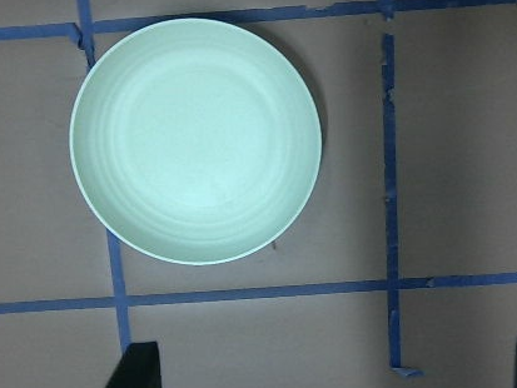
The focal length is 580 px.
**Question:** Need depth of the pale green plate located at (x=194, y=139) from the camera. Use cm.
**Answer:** 48.4 cm.

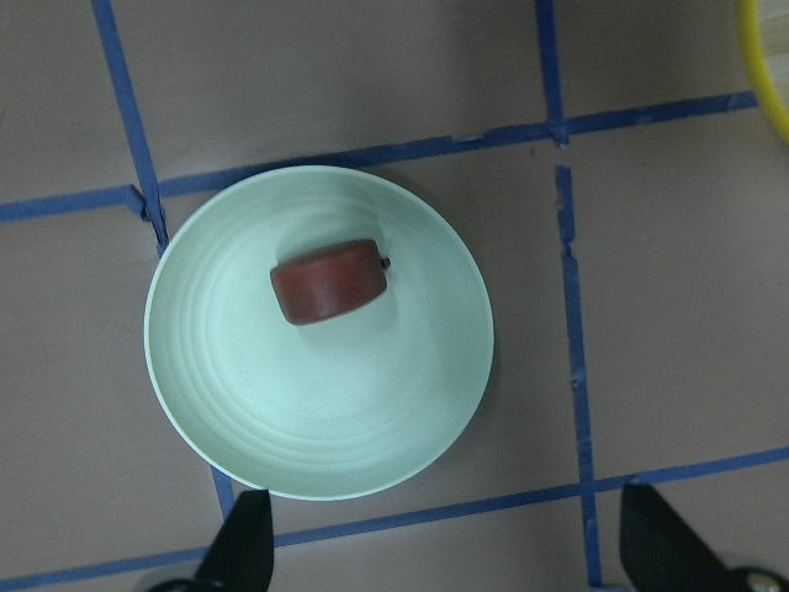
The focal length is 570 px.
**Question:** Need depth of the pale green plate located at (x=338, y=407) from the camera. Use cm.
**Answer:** 36.2 cm.

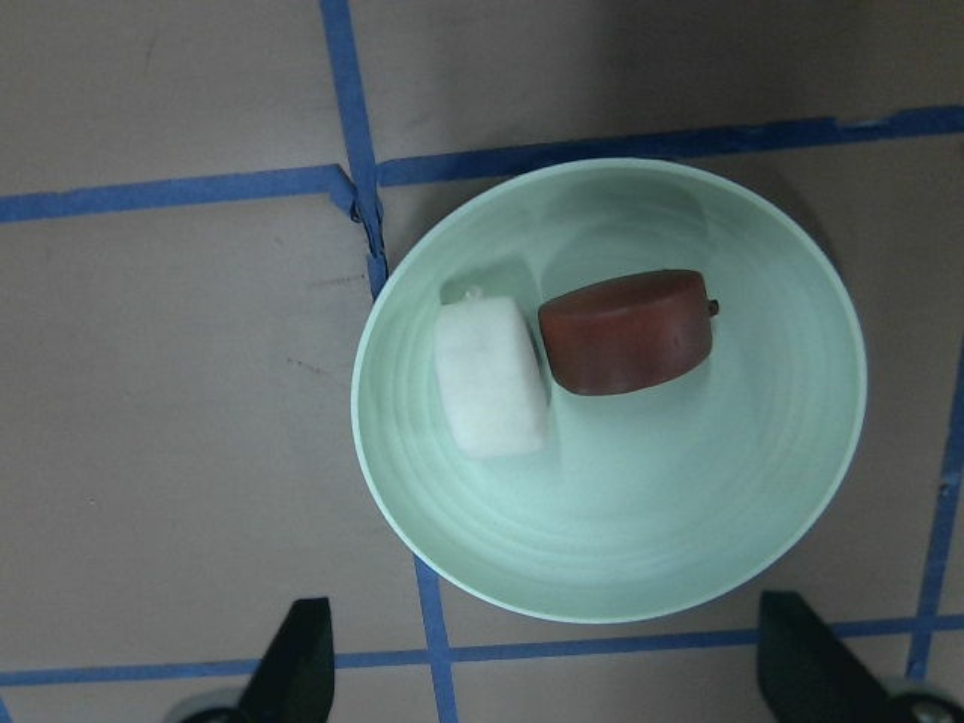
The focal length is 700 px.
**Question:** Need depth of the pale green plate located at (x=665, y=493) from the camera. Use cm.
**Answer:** 30.6 cm.

